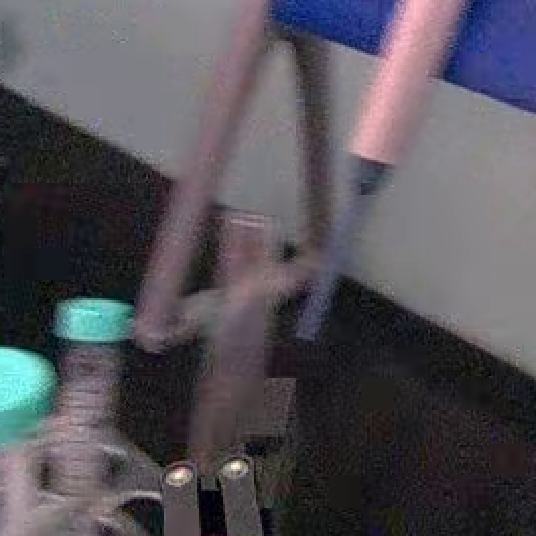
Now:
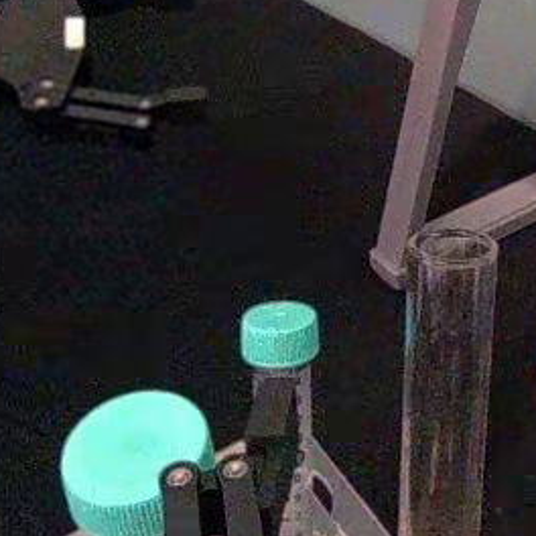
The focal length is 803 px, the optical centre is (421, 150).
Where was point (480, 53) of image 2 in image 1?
[230, 170]
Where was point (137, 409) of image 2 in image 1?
out of view
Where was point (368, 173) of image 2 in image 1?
[125, 262]
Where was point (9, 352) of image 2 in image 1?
out of view
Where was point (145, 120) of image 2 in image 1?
out of view
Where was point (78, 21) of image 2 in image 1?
out of view
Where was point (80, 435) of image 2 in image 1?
out of view
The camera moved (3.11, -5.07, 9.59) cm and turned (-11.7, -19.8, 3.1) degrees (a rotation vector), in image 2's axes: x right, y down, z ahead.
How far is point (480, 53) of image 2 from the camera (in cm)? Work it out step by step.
Same point in image 1: (230, 170)
Lens distortion: small
Corrected for the turn = (230, 170) rotated by (11.7, 19.8, -3.1) degrees = (508, 7)
Shift in y = 7 - 53 = -46 px
Pixels from centre = 7 - 150 = -143 px
Depth = (focal length * move down - pixels from centre * move ahead) / shift = (803 * (-5.07) - (-143) * 9.59) / (-46) = (-4071.21 - (-1371.37)) / (-46) = -2699.84 / (-46) = 58.7 cm
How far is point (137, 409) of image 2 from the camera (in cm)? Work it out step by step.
Same point in image 1: out of view, so can't triangulate
Depth by eye: about 19.9 cm
